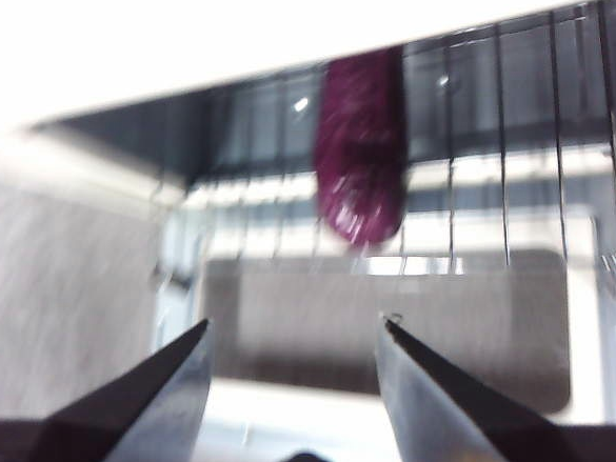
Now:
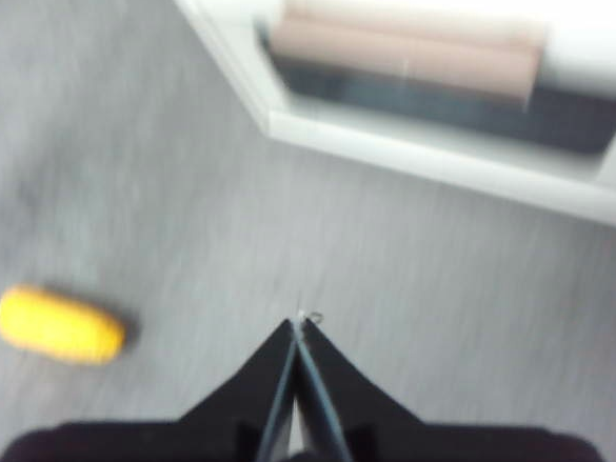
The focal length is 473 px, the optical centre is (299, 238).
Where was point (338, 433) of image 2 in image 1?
on the gripper
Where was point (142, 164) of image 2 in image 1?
[69, 297]
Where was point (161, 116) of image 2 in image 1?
[71, 235]
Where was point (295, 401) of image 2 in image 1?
on the gripper
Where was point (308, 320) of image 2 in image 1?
on the gripper
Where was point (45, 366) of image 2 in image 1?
out of view
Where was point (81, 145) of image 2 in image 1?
[5, 296]
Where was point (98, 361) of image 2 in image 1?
out of view
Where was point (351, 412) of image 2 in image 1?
on the gripper
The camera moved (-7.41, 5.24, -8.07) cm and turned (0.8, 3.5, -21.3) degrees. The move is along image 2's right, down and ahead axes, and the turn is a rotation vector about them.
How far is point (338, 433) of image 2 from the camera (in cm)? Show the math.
Match in image 1: it moves with the camera, so can't triangulate
Estimated depth: about 7.8 cm
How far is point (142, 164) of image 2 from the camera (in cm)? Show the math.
Match in image 1: (69, 297)
Lens distortion: small
Corrected for the turn = (69, 297) rotated by (-0.8, -3.5, 21.3) degrees = (25, 210)
Shift in x = 25 - 142 = -117 px
Pixels from centre = 25 - 299 = -274 px
Depth = (focal length * move right - pixels from centre * move ahead) / shift = (473 * (-7.41) - (-274) * (-8.07)) / (-117) = (-3504.93 - 2211.18) / (-117) = -5716.11 / (-117) = 48.9 cm
